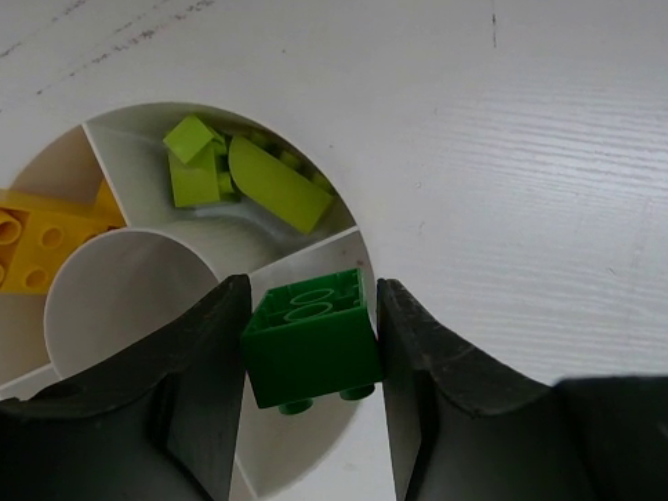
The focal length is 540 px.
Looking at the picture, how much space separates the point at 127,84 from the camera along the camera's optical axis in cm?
27.8

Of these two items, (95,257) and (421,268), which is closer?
(95,257)

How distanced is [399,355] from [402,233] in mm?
181

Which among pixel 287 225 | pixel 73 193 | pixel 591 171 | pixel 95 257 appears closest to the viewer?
pixel 95 257

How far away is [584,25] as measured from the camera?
25.5cm

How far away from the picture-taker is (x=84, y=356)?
7.07 inches

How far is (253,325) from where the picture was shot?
0.421 ft

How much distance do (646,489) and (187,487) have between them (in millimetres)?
69

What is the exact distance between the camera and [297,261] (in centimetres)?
18.4

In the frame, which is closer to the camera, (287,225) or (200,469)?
(200,469)

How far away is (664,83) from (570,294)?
111mm

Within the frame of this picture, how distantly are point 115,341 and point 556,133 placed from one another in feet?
0.718

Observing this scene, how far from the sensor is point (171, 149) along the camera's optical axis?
7.91 inches

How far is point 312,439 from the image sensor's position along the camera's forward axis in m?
0.204

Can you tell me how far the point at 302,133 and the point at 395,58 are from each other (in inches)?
2.32

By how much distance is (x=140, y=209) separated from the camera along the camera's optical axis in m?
0.195

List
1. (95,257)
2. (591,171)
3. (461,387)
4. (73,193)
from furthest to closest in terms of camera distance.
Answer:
1. (591,171)
2. (73,193)
3. (95,257)
4. (461,387)

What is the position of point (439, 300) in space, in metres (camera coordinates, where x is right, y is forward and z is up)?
(0.053, 0.274, -0.025)

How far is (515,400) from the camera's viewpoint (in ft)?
0.219

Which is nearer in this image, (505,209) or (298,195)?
(298,195)

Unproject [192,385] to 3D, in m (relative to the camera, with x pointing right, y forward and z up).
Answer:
(-0.022, 0.084, -0.021)

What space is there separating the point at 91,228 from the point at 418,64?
169 mm

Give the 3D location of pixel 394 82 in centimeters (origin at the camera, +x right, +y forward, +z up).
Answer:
(3.0, 26.5, 8.4)
